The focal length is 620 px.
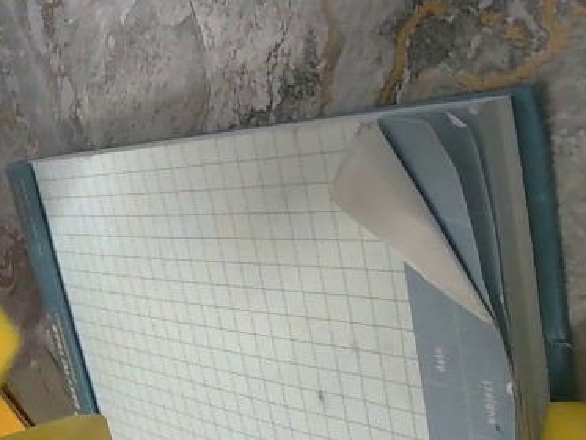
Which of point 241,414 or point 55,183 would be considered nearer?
point 241,414

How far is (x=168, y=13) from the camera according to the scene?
13.6 cm

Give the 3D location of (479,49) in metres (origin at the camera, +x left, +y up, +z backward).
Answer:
(-0.029, 0.026, -0.093)

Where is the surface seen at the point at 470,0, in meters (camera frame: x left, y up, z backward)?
(-0.027, 0.033, -0.091)

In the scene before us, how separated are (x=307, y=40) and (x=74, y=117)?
3.45 inches

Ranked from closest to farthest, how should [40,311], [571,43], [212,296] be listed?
[571,43] → [212,296] → [40,311]

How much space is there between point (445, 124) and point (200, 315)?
0.080m

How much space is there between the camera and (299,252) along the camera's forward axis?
0.121m

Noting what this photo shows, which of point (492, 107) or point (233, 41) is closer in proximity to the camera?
point (492, 107)

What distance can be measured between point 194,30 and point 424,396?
0.290 feet

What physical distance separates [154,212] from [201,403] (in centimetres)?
5.0

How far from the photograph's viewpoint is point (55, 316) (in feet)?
0.643

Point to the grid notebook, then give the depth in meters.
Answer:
(271, 299), 0.130 meters

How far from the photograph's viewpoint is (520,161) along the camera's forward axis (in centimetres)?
9.0

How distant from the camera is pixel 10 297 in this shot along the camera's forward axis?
23.8 cm

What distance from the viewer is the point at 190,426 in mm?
166

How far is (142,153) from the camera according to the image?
0.491 ft

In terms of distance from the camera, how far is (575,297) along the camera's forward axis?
0.093 m
